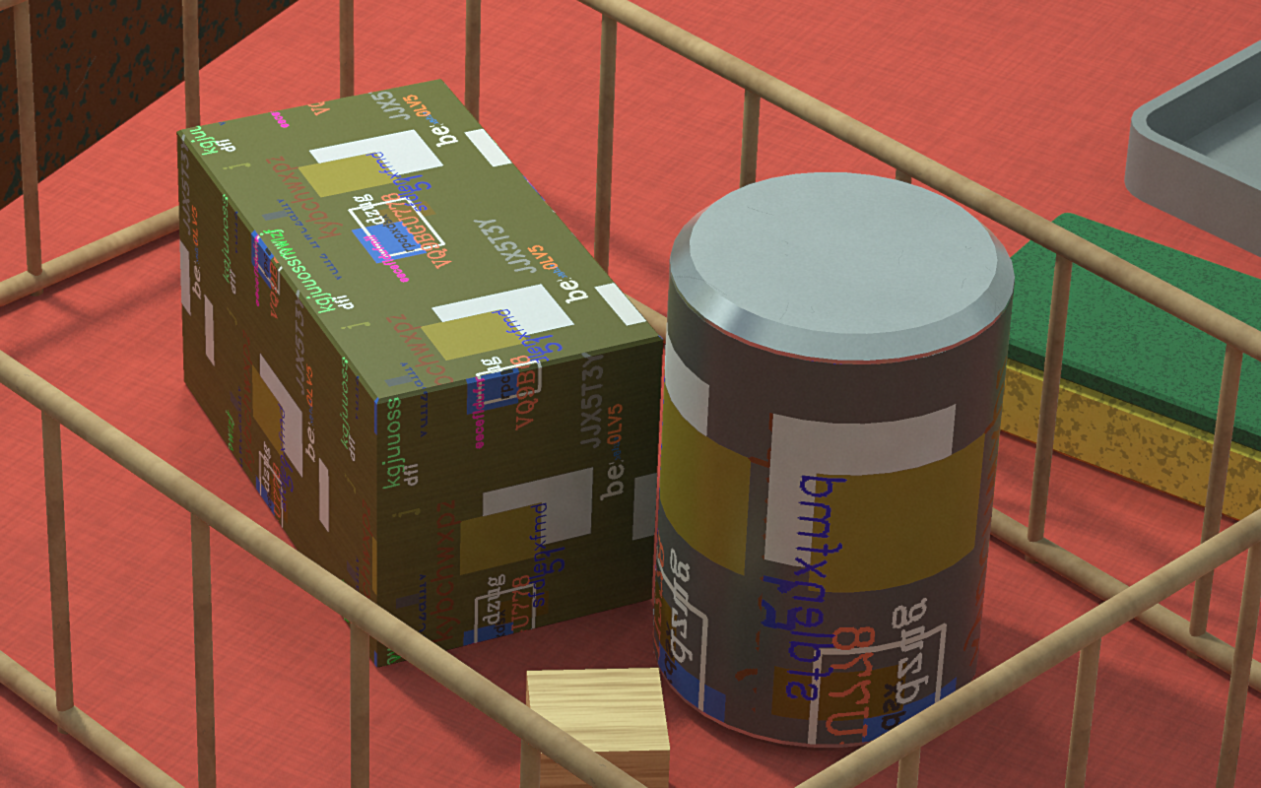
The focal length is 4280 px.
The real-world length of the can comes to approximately 12.7 cm.
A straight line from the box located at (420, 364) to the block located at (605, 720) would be 9.2 cm long.
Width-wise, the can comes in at 7.3 cm.
